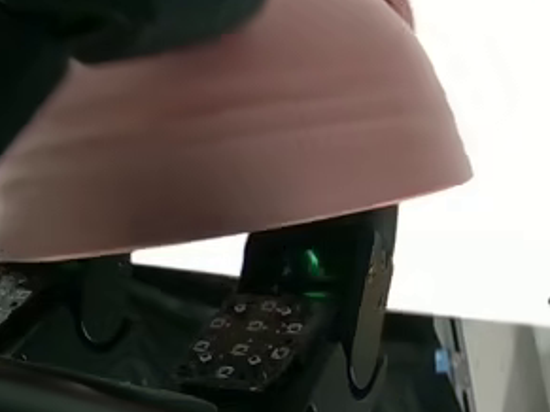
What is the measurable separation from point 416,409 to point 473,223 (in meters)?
0.609

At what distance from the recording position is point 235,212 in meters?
0.117

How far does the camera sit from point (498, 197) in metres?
0.473

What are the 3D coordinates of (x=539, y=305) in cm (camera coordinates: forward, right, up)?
(69.5, 25.0, -9.4)

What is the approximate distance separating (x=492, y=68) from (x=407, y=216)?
0.157m

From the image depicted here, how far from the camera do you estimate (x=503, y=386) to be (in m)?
1.985

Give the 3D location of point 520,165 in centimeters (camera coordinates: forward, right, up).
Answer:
(43.7, 14.4, 2.4)

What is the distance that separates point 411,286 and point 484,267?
63 mm

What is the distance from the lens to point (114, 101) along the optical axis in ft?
0.392

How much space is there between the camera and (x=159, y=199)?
118mm

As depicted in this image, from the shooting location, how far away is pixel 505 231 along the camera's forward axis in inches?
20.76

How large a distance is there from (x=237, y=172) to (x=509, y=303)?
619 mm

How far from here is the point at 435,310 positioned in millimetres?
686

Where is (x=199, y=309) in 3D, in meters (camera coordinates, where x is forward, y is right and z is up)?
(0.798, -0.081, -0.111)

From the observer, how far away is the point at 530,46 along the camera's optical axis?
1.091ft

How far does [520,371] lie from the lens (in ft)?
6.560
